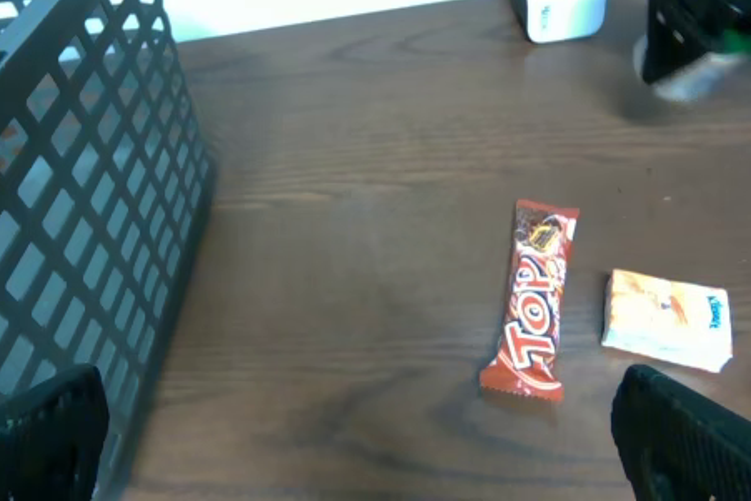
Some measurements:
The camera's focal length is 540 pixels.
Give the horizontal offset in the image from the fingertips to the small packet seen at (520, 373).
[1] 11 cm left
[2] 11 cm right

2

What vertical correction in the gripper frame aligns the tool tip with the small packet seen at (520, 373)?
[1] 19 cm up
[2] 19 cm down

2

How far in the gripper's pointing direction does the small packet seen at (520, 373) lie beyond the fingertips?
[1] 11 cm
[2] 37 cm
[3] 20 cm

3

